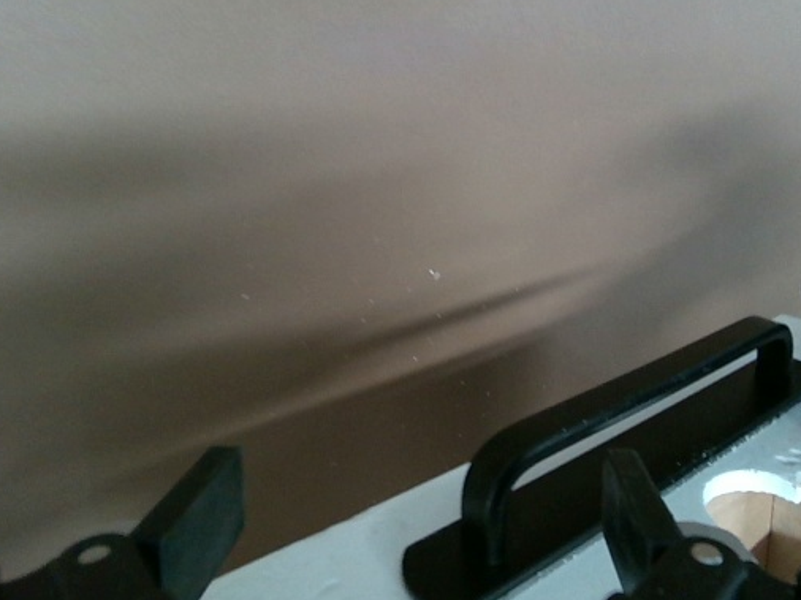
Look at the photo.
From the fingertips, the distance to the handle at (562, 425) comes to 2.2 inches.
